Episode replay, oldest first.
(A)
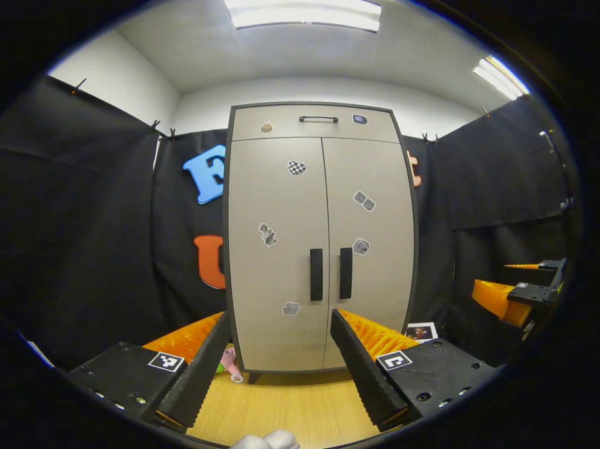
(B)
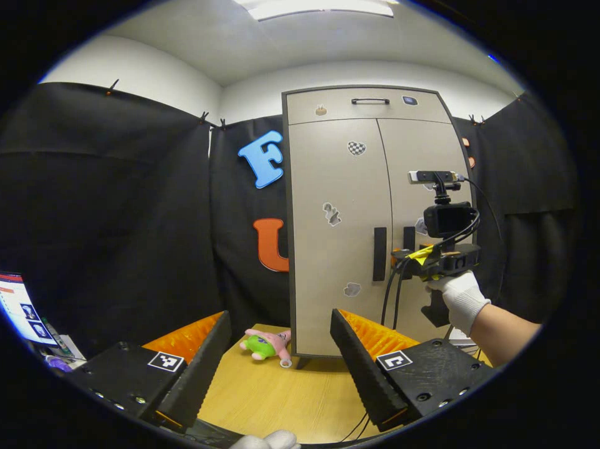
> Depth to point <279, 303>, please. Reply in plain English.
Point <279, 303> lies at roughly 0.924 m from the camera.
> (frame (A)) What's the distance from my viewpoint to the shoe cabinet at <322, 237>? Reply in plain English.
The shoe cabinet at <322, 237> sits 0.433 m from the camera.
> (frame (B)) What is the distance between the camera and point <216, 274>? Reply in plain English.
In camera coordinates, point <216, 274> has a depth of 0.912 m.
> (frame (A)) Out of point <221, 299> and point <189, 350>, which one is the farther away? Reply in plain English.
From the camera's viewpoint, the farther of point <221, 299> and point <189, 350> is point <221, 299>.
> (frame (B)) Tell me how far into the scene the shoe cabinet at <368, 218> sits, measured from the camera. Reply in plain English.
The range from the camera to the shoe cabinet at <368, 218> is 0.419 m.
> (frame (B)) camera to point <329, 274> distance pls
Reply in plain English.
The depth of point <329, 274> is 0.442 m.
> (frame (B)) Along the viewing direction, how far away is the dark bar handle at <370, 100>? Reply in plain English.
The distance between the lens and the dark bar handle at <370, 100> is 0.402 m.
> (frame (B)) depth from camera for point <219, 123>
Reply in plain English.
The range from the camera to point <219, 123> is 0.971 m.
